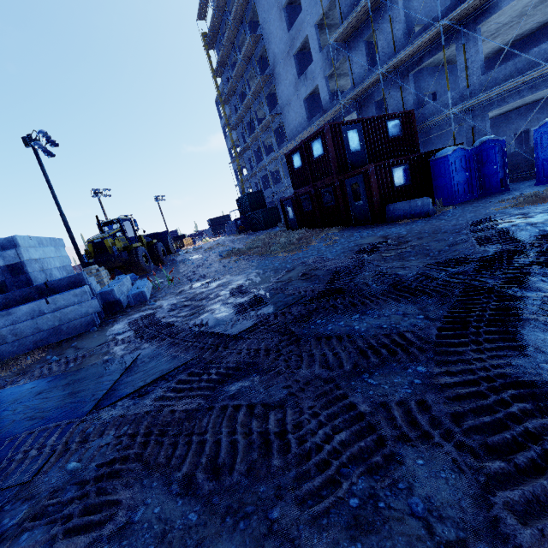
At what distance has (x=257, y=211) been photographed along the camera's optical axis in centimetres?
3338

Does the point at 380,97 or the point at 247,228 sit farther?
the point at 247,228

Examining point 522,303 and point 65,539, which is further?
point 522,303

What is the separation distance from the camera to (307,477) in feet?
6.01

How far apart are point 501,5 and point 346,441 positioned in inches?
769

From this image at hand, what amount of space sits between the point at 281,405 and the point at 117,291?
8.39 m

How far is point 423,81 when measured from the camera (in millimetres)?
18078

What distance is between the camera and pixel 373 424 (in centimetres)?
207

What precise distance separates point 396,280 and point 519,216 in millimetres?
4699

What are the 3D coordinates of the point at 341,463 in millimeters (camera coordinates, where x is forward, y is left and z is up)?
(1822, -447, -1261)

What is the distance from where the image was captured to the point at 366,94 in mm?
20062

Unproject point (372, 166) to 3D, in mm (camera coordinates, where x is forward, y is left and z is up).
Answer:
(11805, -4224, 4630)

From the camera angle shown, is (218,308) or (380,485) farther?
(218,308)

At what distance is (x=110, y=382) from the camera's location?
387 centimetres

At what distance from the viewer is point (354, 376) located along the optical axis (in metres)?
2.90

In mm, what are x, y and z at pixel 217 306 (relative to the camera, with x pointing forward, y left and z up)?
(6551, 1341, -788)

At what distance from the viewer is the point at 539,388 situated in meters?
2.02

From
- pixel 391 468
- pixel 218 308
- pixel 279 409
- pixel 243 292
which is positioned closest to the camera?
pixel 391 468

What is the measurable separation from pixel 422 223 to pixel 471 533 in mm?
9956

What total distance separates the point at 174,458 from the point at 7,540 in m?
1.14

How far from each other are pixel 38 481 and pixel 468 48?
839 inches

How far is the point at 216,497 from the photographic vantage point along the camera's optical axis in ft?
6.16

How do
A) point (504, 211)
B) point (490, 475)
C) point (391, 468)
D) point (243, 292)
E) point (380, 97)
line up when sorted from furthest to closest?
point (380, 97) → point (504, 211) → point (243, 292) → point (391, 468) → point (490, 475)
